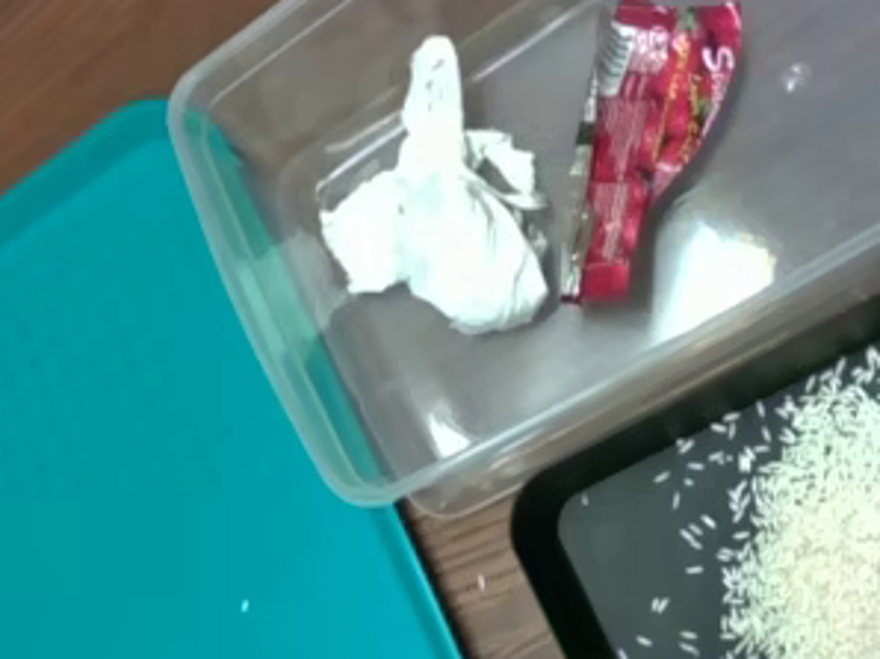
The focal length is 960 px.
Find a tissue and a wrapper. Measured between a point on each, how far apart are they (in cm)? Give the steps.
Tissue: at (435, 202), depth: about 39.0 cm
Wrapper: at (651, 113), depth: about 37.8 cm
Difference across the image: about 9.1 cm
Depth difference = 39.0 - 37.8 = 1.2 cm
Distance = sqrt(difference across the image^2 + depth difference^2) = sqrt(9.1^2 + 1.2^2) = 9.2 cm
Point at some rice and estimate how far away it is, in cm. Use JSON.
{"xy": [846, 574], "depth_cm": 36.7}
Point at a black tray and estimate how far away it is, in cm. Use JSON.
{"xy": [612, 574], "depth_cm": 39.8}
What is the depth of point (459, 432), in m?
0.421
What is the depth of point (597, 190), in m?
0.373
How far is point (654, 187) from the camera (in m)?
0.376
